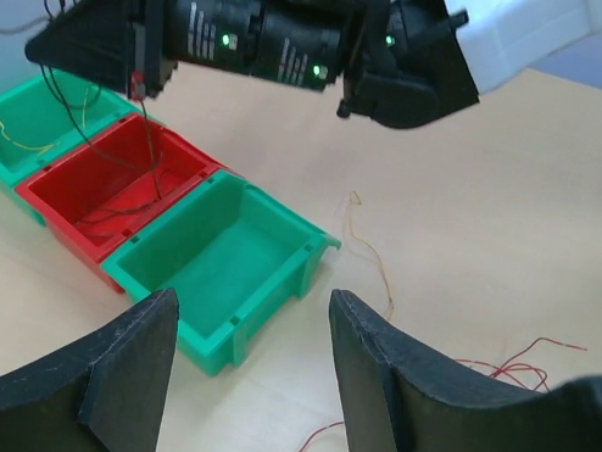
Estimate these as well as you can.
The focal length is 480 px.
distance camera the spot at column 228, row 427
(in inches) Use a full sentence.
The range from the camera to the spot at column 228, row 427 is 14.7 inches.
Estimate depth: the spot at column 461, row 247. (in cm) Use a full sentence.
Seen from the camera, the spot at column 461, row 247 lies at a depth of 50.5 centimeters.
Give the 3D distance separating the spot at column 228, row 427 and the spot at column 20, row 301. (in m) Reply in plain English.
Straight-line distance, the spot at column 228, row 427 to the spot at column 20, row 301: 0.228 meters.
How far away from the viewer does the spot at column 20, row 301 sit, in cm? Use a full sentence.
The camera is separated from the spot at column 20, row 301 by 42.3 centimeters.
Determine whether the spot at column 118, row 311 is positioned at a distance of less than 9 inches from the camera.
No
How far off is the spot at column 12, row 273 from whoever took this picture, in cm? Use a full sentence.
The spot at column 12, row 273 sits 44.0 centimeters from the camera.
